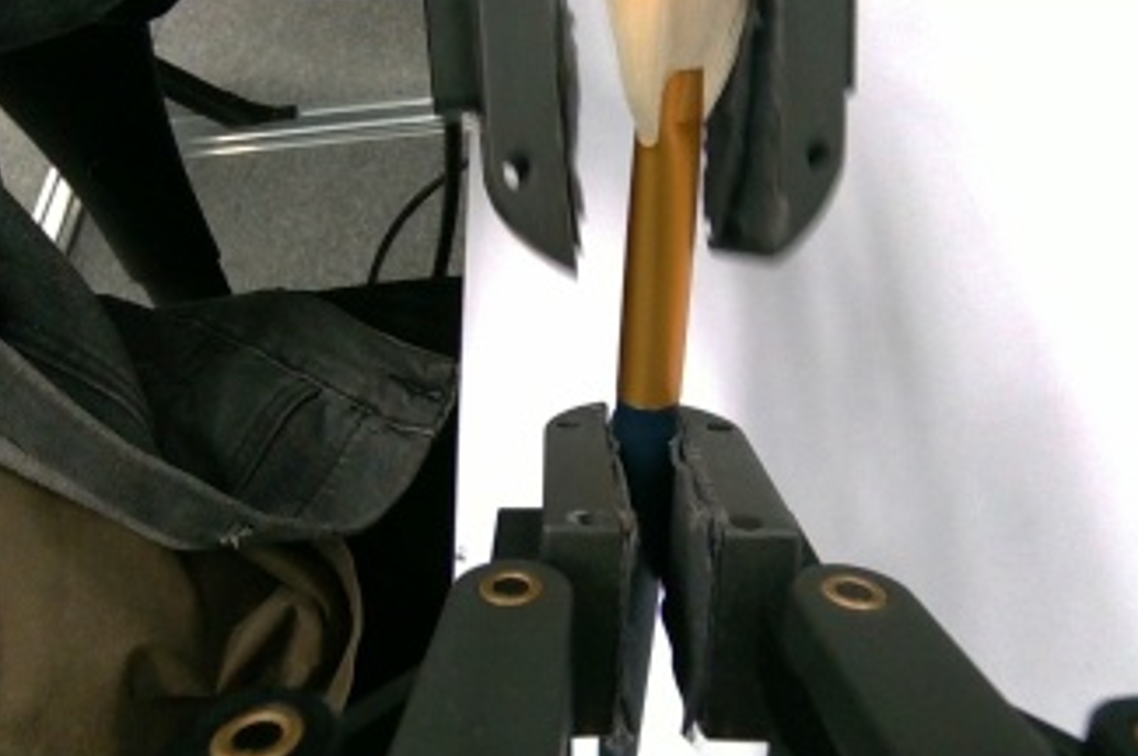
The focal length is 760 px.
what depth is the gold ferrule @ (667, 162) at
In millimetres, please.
~82 millimetres.
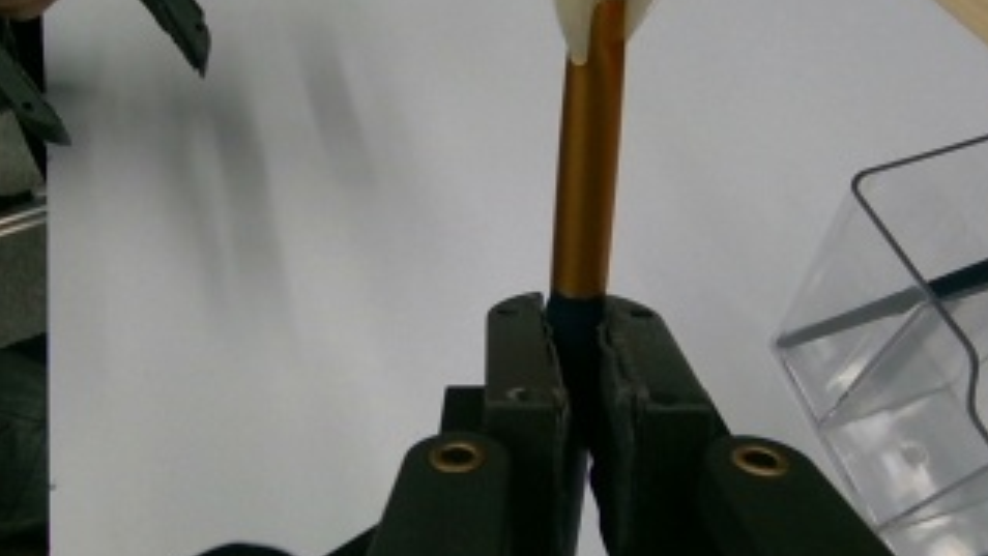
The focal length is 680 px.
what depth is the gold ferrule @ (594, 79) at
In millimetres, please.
~83 millimetres.
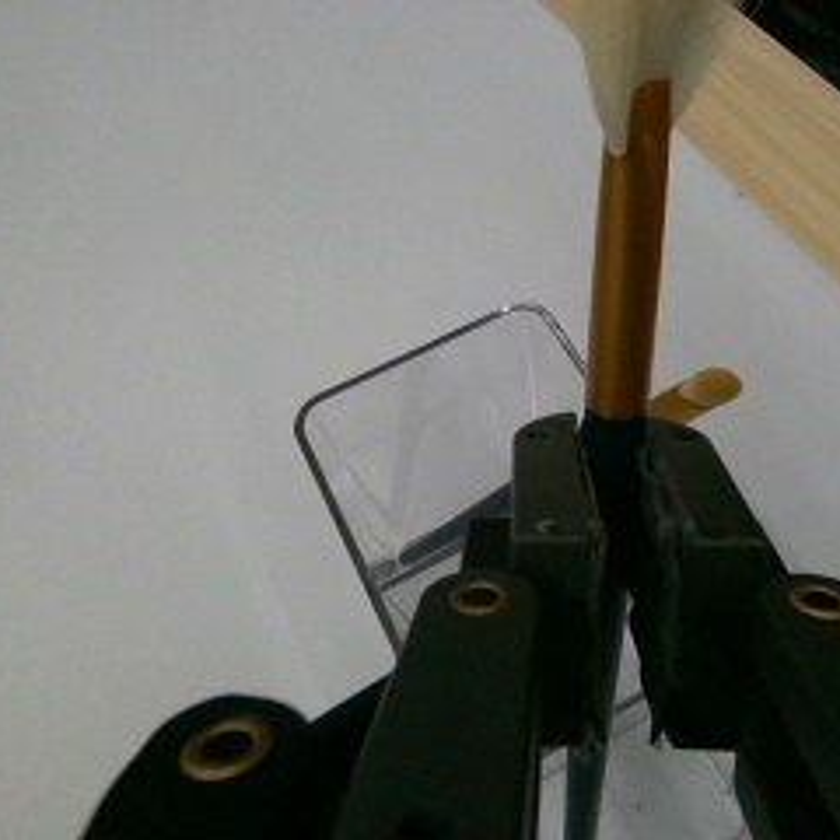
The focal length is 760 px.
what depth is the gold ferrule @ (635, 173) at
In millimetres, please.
~83 millimetres.
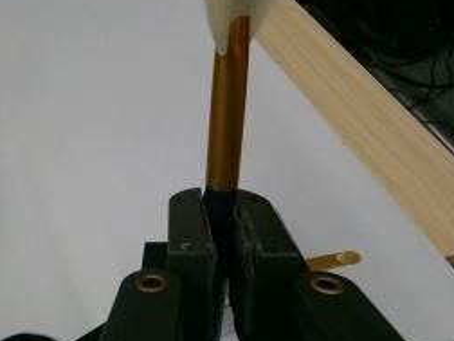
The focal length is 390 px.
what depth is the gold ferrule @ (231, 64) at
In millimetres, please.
~82 millimetres.
